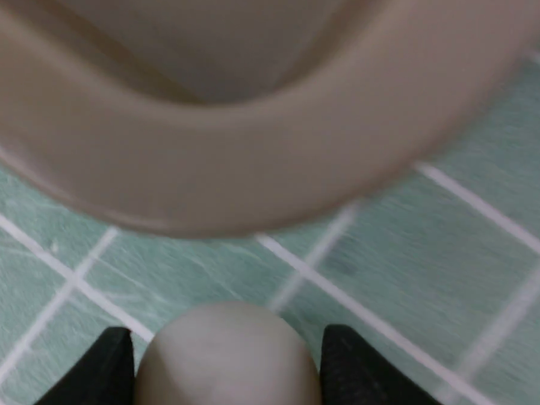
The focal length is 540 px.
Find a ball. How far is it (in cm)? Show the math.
Position in the image: (227, 381)
Edges: (139, 367), (315, 367)
Span in pixels = 315 − 139 = 176 px
Physical span ≈ 3.6 cm
Depth = focal length × physical span ÷ span in pixels = 540 × 3.6 ÷ 176 = 11.0 cm
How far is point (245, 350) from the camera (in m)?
0.109
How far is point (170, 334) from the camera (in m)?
0.112
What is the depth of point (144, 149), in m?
0.124
